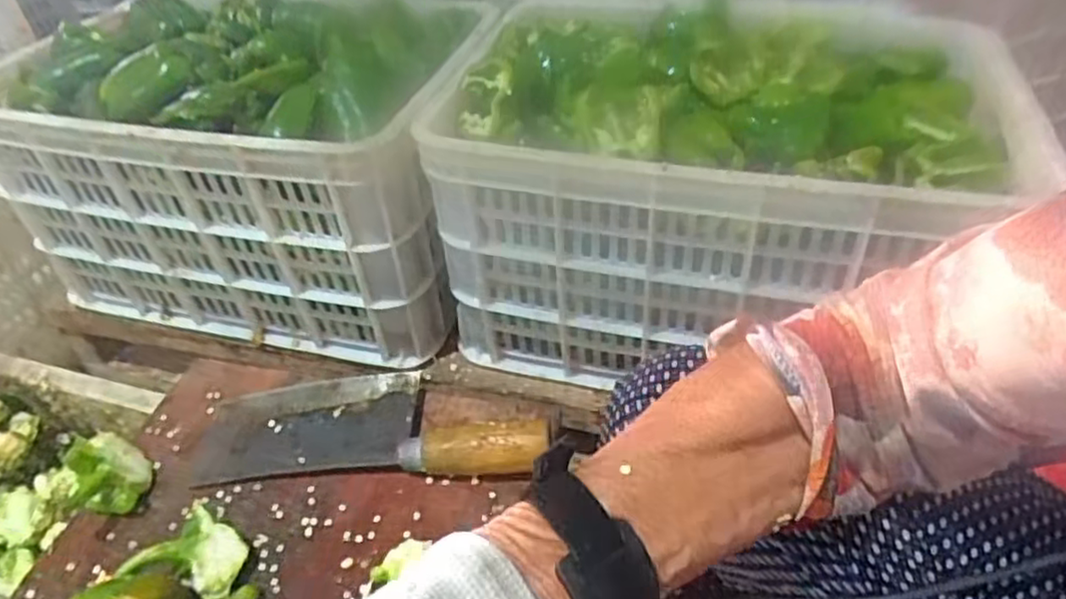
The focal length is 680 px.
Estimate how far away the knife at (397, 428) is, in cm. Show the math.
Opposite edges: (204, 432), (561, 418)
Physical size across the view ≈ 25.1 cm
Size in the image = √((561 − 204)² + (432 − 418)²) = 357 px
Distance from the camera = focal length × physical size / size in the image = 680 × 25.1 / 357 = 47.8 cm
